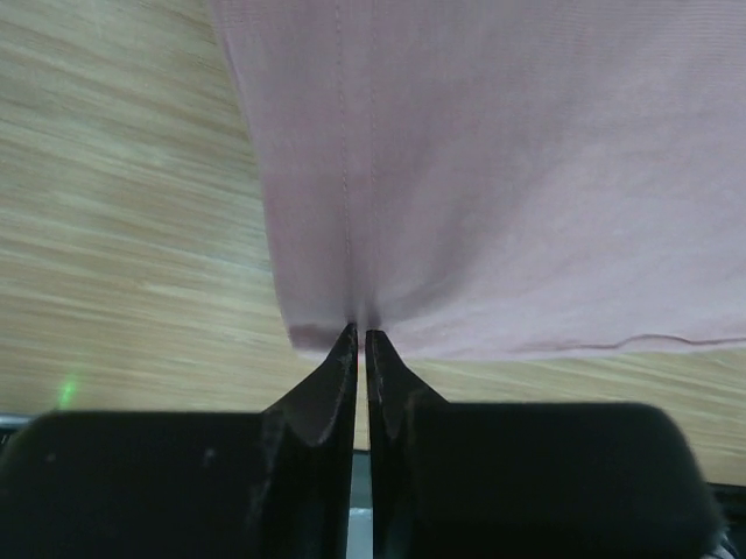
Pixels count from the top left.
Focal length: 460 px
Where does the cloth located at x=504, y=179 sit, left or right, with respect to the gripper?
right
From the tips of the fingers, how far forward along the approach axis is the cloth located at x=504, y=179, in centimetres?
roughly 0.8 cm
